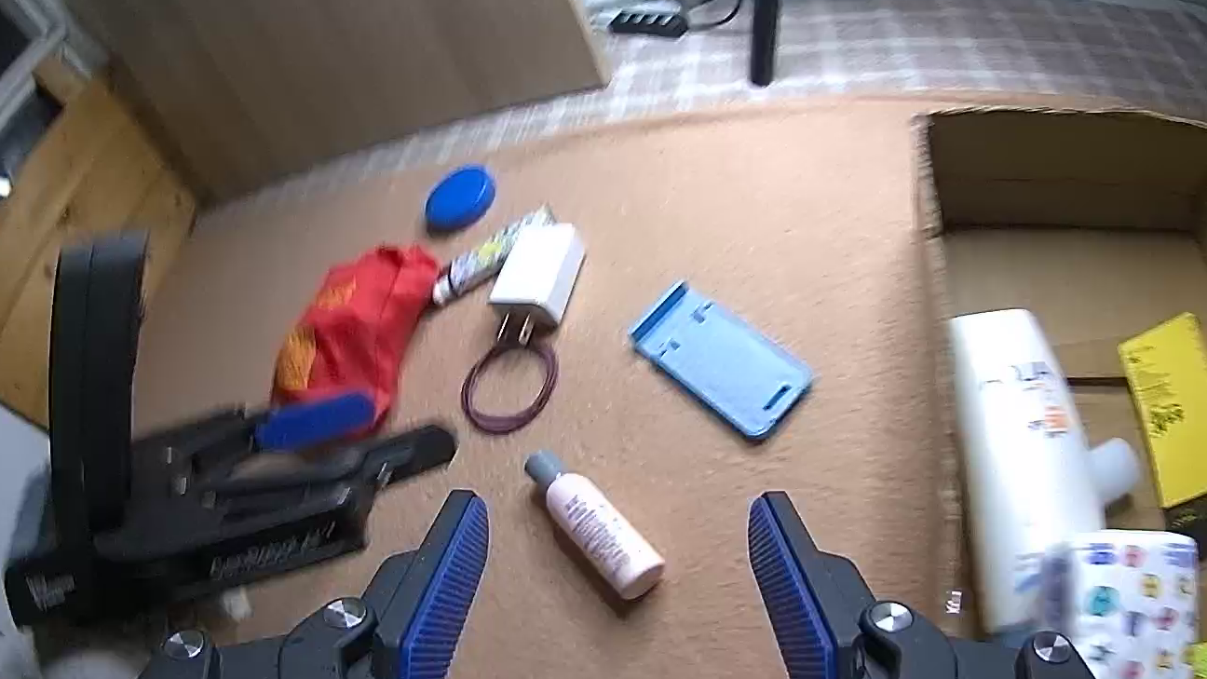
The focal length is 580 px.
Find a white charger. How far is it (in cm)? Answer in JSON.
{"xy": [543, 265], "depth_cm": 27.6}
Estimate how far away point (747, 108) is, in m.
0.31
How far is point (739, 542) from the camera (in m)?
0.20
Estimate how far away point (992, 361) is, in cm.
16.8
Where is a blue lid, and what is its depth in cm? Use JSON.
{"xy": [465, 194], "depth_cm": 35.3}
